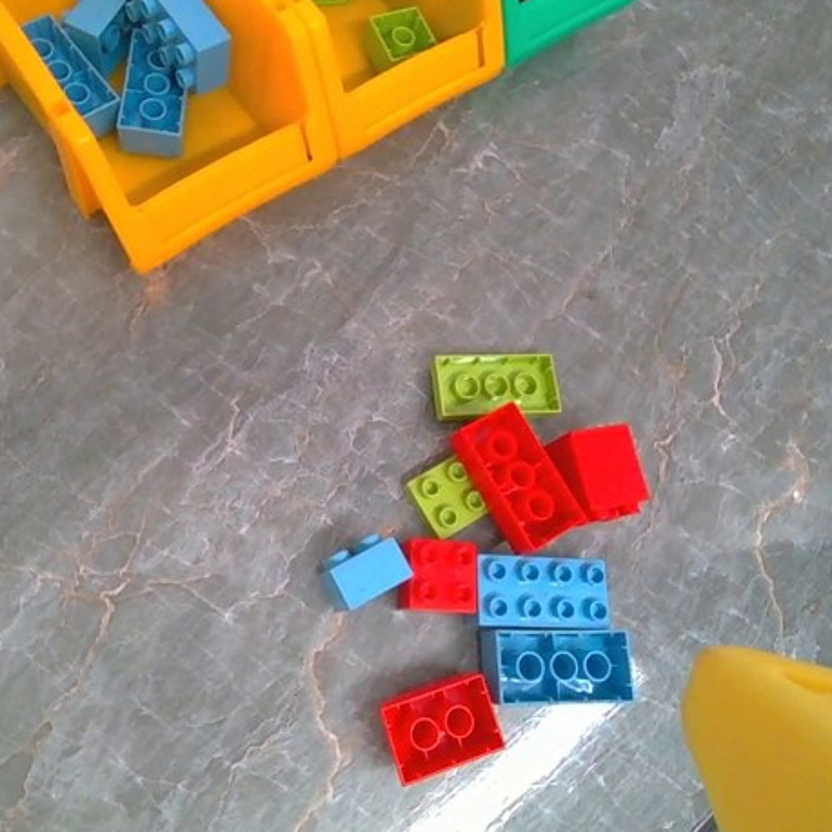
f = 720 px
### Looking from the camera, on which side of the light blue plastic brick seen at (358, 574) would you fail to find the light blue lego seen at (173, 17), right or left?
right

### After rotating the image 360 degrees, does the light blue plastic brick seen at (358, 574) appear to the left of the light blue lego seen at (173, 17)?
no

